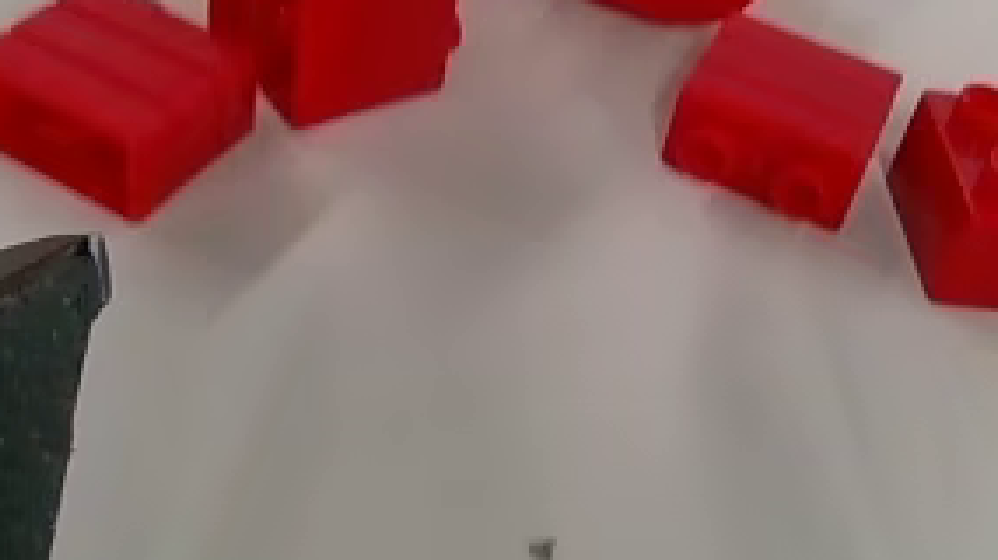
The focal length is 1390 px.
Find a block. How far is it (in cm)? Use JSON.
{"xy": [103, 89], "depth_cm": 19.3}
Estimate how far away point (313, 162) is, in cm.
21.2
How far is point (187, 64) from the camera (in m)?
0.202
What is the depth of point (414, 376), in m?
0.184
